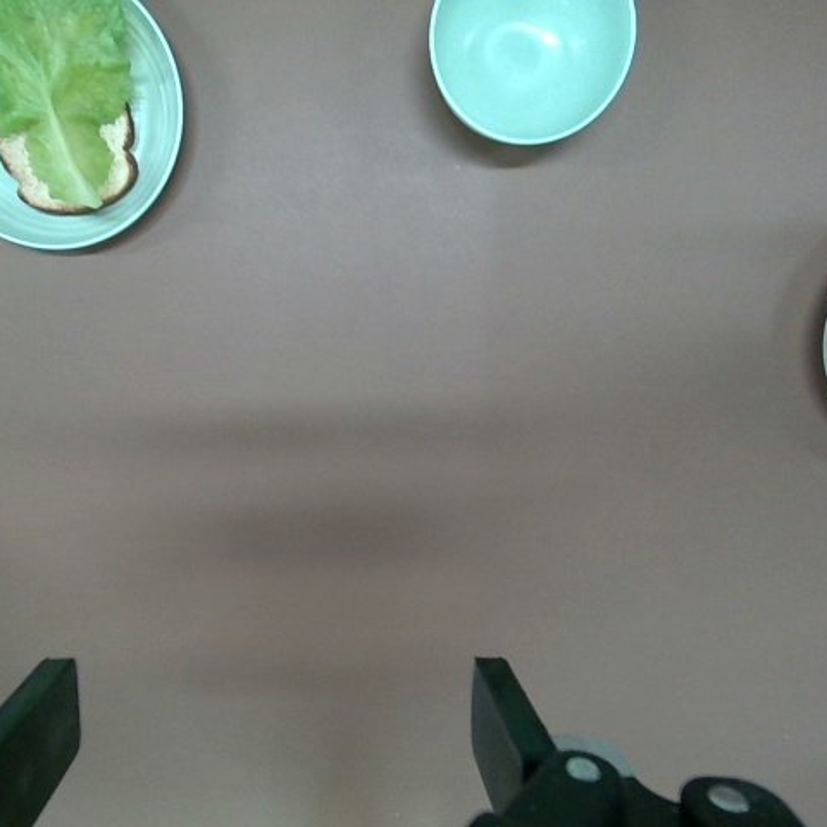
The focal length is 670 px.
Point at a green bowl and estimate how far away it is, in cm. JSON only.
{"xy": [526, 69], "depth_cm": 47.9}
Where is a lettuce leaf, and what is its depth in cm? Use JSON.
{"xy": [50, 69], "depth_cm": 47.0}
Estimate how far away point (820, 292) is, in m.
0.509
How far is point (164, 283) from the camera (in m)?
0.527
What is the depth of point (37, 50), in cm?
47.0
